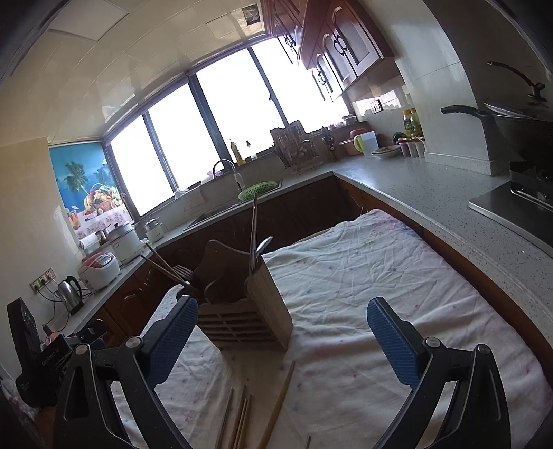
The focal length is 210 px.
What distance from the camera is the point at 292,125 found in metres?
1.574

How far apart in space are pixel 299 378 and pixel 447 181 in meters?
0.601

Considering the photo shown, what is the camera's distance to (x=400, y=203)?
1.526 ft

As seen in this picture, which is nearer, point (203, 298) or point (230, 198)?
point (203, 298)

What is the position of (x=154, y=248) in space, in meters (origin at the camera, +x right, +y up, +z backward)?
(-0.988, -0.086, -1.456)

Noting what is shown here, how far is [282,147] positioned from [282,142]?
47mm

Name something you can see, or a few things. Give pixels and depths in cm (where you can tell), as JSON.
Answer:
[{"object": "stove", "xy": [513, 212]}, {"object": "green basket", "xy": [258, 190]}, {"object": "kettle", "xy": [69, 294]}, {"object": "flowered cloth", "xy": [363, 276], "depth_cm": 37.9}, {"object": "slatted wooden utensil holder", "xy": [242, 318], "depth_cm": 28.0}, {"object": "grey kitchen counter", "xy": [432, 193], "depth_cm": 42.9}]

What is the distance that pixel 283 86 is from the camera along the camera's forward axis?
5.425 feet

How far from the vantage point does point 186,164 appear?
1.956m

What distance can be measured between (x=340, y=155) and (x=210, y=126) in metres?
1.258

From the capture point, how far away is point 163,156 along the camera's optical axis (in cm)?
190.1

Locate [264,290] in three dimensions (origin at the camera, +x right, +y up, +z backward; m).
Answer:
(-0.023, -0.073, -0.287)

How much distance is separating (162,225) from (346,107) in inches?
81.86

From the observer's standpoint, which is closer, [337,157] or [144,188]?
[337,157]

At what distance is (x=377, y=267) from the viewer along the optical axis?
38.3cm

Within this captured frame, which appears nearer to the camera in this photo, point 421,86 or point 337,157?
point 421,86

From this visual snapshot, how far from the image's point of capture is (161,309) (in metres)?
0.582

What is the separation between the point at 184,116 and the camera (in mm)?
1762
